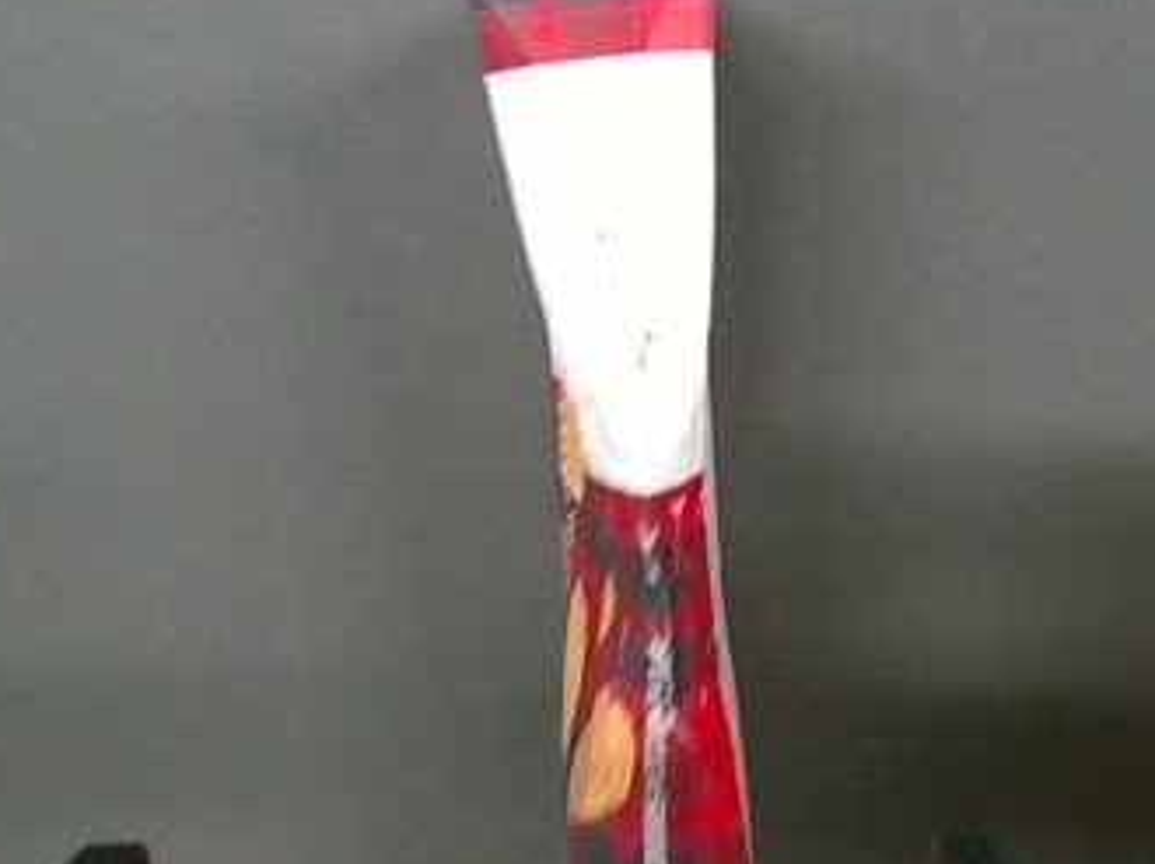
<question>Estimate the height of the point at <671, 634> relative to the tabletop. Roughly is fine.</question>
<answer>Its height is 108mm.</answer>
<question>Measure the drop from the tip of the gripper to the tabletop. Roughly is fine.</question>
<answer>The drop is 185mm.</answer>
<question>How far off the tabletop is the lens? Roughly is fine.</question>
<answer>The camera is at 330mm.</answer>
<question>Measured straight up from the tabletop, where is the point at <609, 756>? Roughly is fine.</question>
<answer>It's 105mm up.</answer>
